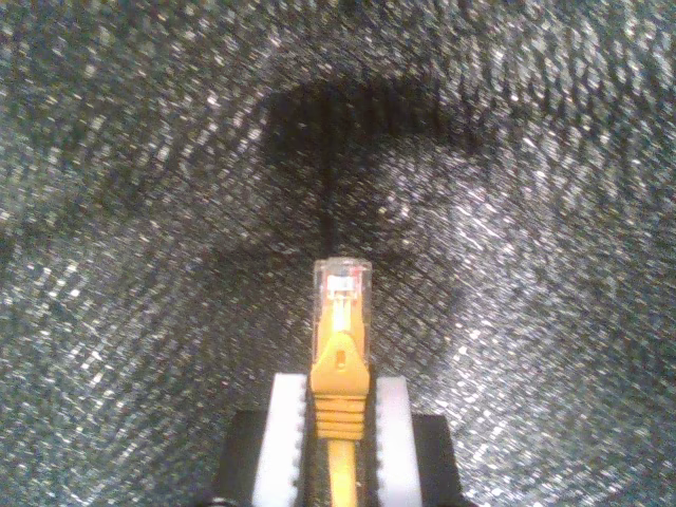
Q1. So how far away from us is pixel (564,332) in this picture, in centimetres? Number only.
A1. 30.3

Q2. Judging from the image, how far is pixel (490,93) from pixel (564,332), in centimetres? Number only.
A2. 11.7

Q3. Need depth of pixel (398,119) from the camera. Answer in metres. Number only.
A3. 0.308

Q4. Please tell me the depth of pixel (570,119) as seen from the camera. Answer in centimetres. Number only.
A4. 30.0

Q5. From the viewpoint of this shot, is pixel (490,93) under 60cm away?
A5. yes

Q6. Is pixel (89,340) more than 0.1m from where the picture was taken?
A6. yes

